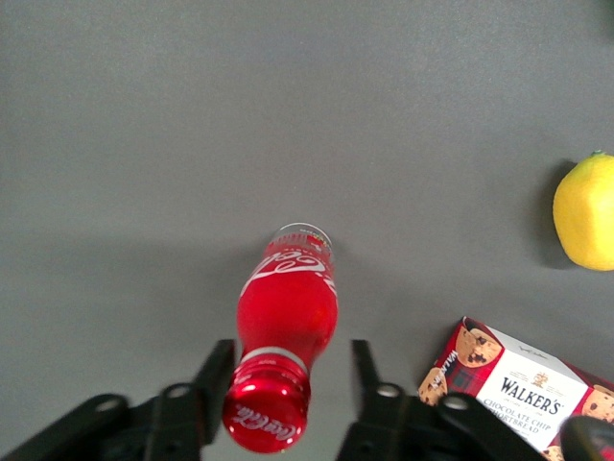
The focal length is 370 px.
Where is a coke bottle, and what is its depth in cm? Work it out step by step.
Position in the image: (286, 318)
Edges: (237, 325), (323, 351)
Apparent span = √((323 − 237)² + (351 − 325)²) = 90 px
Actual span ≈ 4.2 cm
Depth = focal length × actual span ÷ apparent span = 370 × 4.2 ÷ 90 = 17.3 cm
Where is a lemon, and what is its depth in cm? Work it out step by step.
Position in the image: (586, 212)
Edges: (582, 159), (582, 266)
Apparent span = 266 − 159 = 107 px
Actual span ≈ 7.7 cm
Depth = focal length × actual span ÷ apparent span = 370 × 7.7 ÷ 107 = 26.6 cm
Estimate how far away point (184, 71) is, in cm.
26.6
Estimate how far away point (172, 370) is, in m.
0.32
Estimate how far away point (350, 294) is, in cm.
30.3
